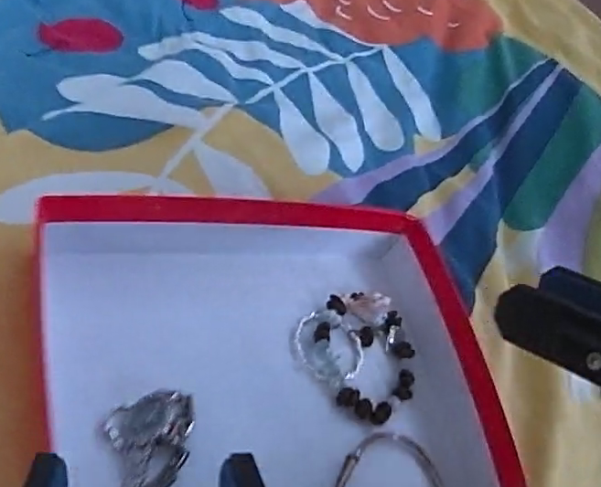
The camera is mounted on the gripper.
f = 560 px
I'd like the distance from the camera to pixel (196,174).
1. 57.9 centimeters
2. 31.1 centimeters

2. 31.1 centimeters

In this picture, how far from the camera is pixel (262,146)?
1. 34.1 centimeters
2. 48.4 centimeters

1. 34.1 centimeters

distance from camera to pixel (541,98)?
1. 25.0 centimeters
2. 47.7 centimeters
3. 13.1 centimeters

2. 47.7 centimeters

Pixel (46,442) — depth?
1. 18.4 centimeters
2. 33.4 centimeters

1. 18.4 centimeters

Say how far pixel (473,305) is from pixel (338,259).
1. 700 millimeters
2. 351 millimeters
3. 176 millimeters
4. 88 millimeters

4. 88 millimeters

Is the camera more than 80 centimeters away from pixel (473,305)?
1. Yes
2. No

2. No

